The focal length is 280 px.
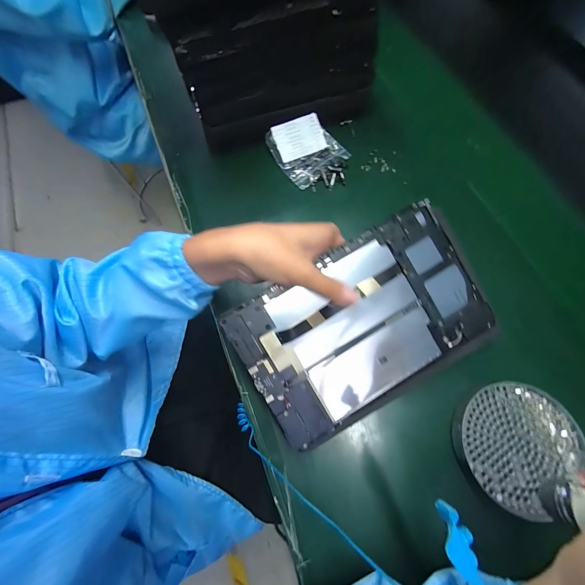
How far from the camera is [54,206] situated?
4.613 feet

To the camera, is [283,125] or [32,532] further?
[283,125]

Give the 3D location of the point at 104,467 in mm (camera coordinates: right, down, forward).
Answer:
(-168, 155, 249)

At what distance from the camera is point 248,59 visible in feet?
1.08

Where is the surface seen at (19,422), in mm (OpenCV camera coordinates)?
(-200, 95, 205)

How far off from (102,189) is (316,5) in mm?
1462

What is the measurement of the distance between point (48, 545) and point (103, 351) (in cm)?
15.2

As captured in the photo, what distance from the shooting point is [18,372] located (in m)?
0.22

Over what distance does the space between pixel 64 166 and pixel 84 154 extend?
13.2 centimetres

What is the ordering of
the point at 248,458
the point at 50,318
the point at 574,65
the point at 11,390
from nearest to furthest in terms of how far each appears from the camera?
the point at 11,390
the point at 50,318
the point at 248,458
the point at 574,65

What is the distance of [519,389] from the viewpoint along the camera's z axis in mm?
289

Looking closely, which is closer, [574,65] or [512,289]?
[512,289]

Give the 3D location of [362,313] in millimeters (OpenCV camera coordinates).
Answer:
(69, 20, 276)

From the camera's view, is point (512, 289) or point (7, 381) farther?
point (512, 289)

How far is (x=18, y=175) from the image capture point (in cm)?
140.7

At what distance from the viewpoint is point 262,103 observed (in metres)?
0.38

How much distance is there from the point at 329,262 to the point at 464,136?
336mm

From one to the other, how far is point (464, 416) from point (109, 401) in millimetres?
368

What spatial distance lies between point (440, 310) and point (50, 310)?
380mm

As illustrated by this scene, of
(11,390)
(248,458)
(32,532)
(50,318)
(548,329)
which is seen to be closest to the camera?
(32,532)

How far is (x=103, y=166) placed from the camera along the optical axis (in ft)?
4.32

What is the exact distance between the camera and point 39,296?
0.26 metres

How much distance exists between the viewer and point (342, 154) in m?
0.42
